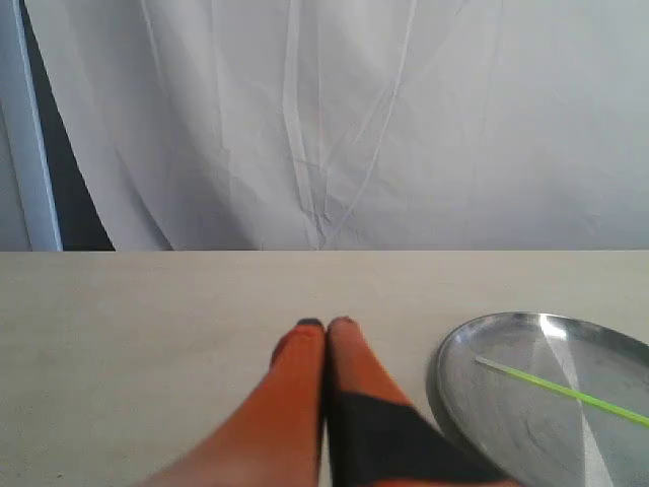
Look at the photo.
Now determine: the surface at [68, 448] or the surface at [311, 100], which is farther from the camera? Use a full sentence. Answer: Comparing how far the surface at [68, 448] and the surface at [311, 100] are from the camera, the farther is the surface at [311, 100].
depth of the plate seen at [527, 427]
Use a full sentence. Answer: In this image, the depth of the plate seen at [527, 427] is roughly 0.420 m.
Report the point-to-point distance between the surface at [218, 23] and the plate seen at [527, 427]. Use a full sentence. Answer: The distance from the surface at [218, 23] to the plate seen at [527, 427] is 0.590 m.
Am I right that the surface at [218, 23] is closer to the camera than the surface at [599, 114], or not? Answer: yes
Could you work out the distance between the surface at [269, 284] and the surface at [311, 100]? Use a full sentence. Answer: The surface at [269, 284] and the surface at [311, 100] are 0.291 m apart.
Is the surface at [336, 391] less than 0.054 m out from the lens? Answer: no
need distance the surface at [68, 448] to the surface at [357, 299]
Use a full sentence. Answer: The vector from the surface at [68, 448] to the surface at [357, 299] has a length of 0.322 m.
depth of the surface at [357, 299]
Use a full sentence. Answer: By my estimate, the surface at [357, 299] is 0.588 m from the camera.
